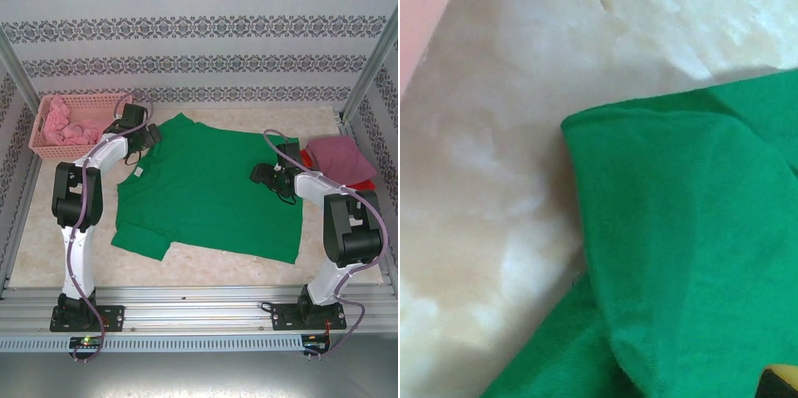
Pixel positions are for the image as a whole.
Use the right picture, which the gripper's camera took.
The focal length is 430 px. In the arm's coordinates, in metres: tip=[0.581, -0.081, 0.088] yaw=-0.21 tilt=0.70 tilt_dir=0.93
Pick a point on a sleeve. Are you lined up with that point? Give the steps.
Sleeve: at (724, 267)
Where the gripper would land if lowered vertically: (487, 350)
Error right in the image ≈ 0.099 m
Error up in the image ≈ 0.032 m
Image right, in the arm's axes = (cos(yaw), sin(yaw)) = (cos(-0.21), sin(-0.21)) = (0.978, -0.208)
Image up, in the arm's axes = (-sin(yaw), cos(yaw)) = (0.208, 0.978)
Move = error right * image right + error up * image up = 0.099 * (0.978, -0.208) + 0.032 * (0.208, 0.978) = (0.103, 0.011) m
Goal = tip + move = (0.581, -0.081) + (0.103, 0.011) = (0.684, -0.070) m
Length of the move = sqrt(0.103^2 + 0.011^2) = 0.104 m
Lined up (within 0.02 m)? 0.104 >= 0.02, so no
